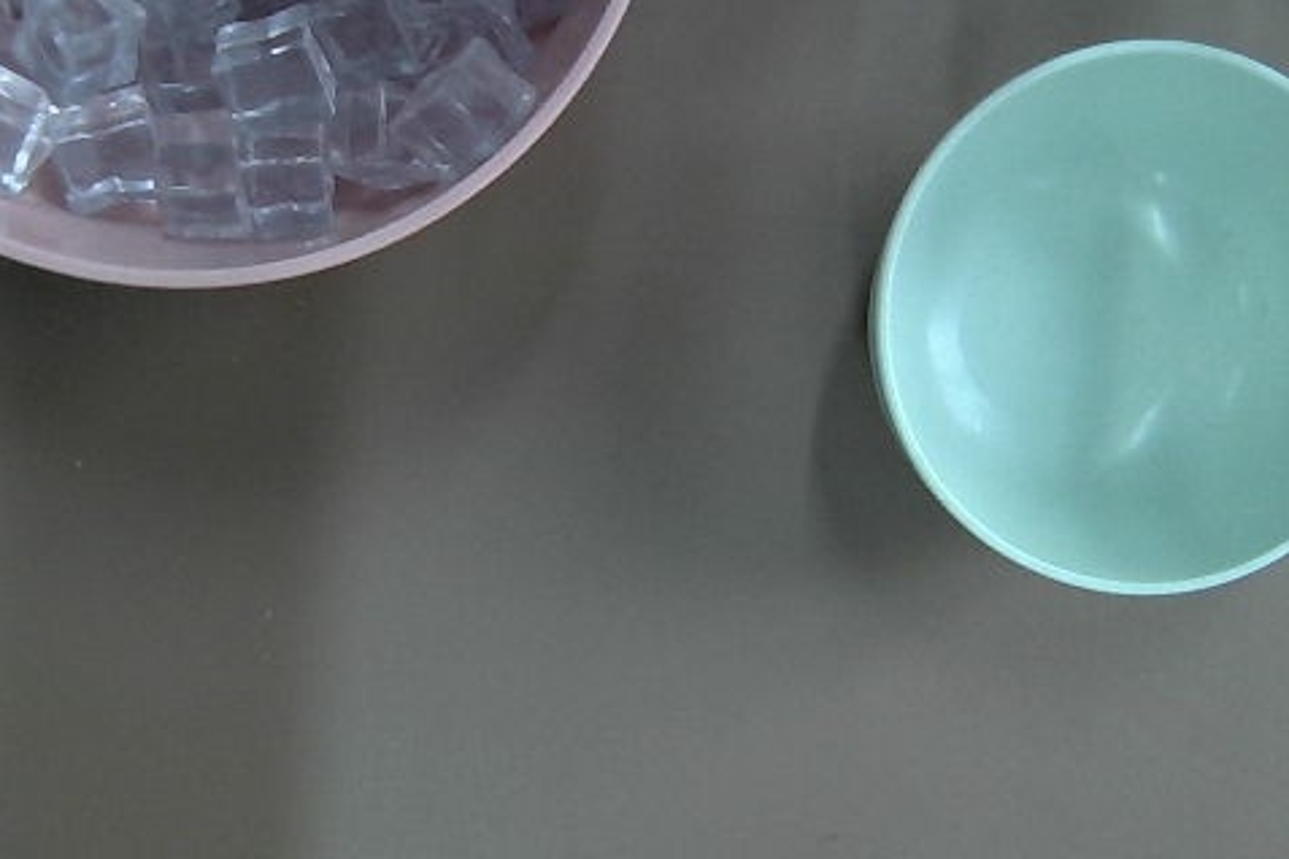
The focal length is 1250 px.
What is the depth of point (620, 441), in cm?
35.6
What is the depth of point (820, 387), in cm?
35.9
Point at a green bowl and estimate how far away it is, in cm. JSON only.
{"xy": [1141, 328], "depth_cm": 35.4}
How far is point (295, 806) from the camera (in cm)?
35.4
